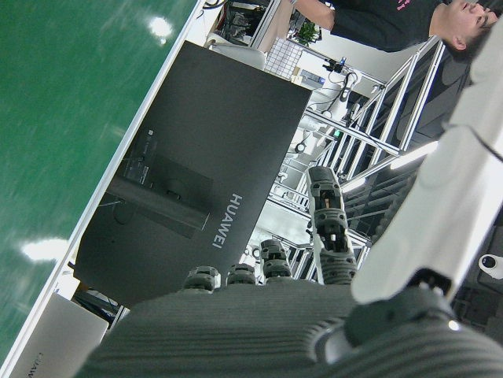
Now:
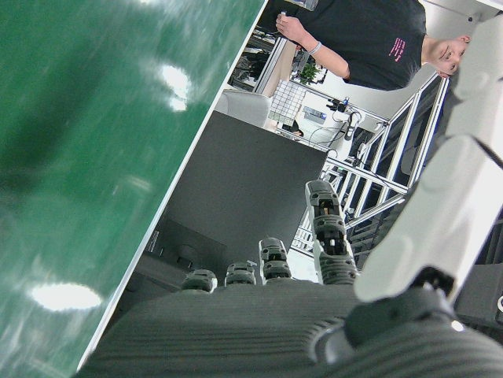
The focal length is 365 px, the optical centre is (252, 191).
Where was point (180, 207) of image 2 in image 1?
[169, 143]
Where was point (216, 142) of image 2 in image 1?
[204, 79]
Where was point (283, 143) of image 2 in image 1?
[269, 81]
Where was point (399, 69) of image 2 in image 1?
[395, 24]
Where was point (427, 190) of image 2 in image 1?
on the gripper
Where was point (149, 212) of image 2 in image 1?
[132, 106]
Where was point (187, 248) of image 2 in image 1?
[176, 182]
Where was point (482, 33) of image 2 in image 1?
out of view
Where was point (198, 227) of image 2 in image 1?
[186, 162]
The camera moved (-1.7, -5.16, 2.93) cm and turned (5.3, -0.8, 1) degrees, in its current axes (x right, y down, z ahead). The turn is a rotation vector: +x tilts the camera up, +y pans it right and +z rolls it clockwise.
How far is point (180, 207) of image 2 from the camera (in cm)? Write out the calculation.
Match in image 1: (169, 143)
Lens distortion: small
With the camera's turn undone = (169, 143) rotated by (-5.3, 0.8, -1) degrees = (174, 179)
Disparity in y = 179 − 207 = -28 px
Pixels from centre = 179 − 191 = -12 px
Depth = (focal length × move down − pixels from centre × move ahead) ÷ disparity = (365 × (-5.16) − (-12) × 2.93) ÷ (-28) = (-1883.4 − (-35.16)) ÷ (-28) = -1848.24 ÷ (-28) = 66.0 cm
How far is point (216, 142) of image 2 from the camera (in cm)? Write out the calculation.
Match in image 1: (204, 79)
Lens distortion: small
With the camera's turn undone = (204, 79) rotated by (-5.3, 0.8, -1) degrees = (209, 116)
Disparity in y = 116 − 142 = -26 px
Pixels from centre = 116 − 191 = -75 px
Depth = (focal length × move down − pixels from centre × move ahead) ÷ disparity = (365 × (-5.16) − (-75) × 2.93) ÷ (-26) = (-1883.4 − (-219.75)) ÷ (-26) = -1663.65 ÷ (-26) = 64.0 cm
